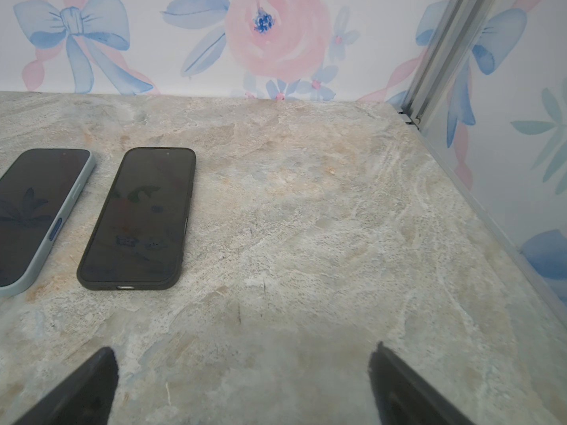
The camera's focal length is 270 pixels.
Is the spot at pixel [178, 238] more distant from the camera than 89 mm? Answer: Yes.
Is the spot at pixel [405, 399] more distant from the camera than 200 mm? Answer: No.
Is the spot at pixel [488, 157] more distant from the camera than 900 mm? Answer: No.
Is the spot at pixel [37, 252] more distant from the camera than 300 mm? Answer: No.
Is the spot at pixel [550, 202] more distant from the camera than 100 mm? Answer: Yes.
